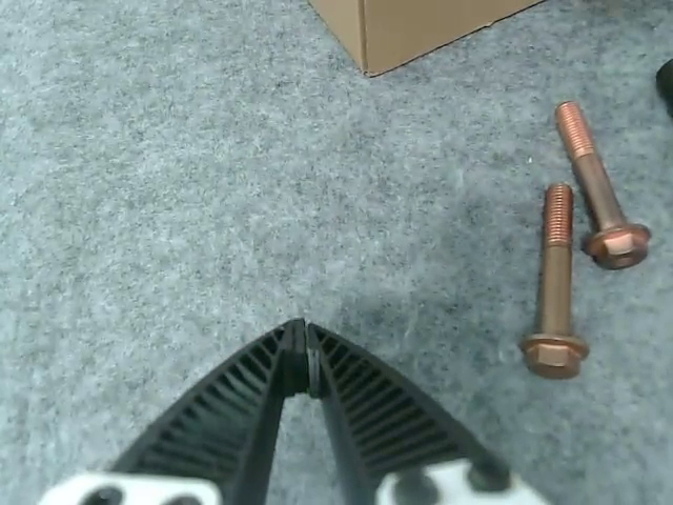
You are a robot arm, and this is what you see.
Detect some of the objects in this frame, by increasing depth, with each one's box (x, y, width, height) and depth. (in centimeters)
black object: [113, 320, 396, 185]; 8.9 cm
copper flange bolt: [519, 184, 70, 195]; 15.0 cm
copper flange bolt: [556, 102, 95, 167]; 16.4 cm
black object: [656, 59, 17, 56]; 19.8 cm
brown cardboard box: [309, 0, 234, 76]; 20.9 cm

